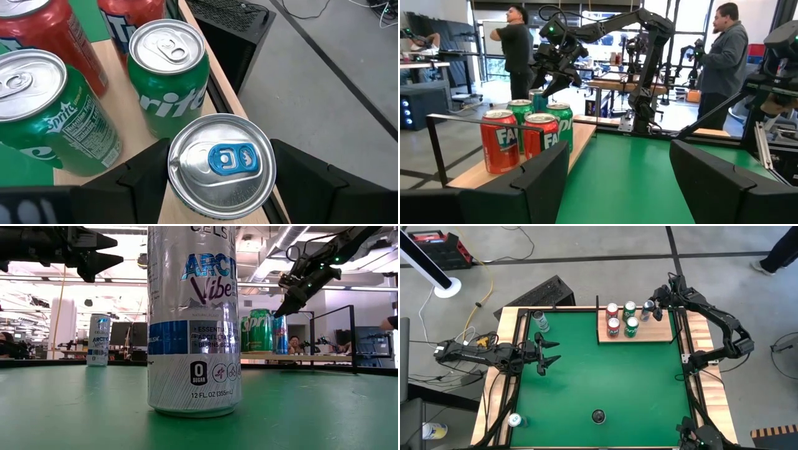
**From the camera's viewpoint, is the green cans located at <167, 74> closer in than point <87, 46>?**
yes

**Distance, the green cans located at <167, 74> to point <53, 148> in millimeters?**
93 millimeters

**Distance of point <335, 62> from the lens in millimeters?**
1629 millimeters

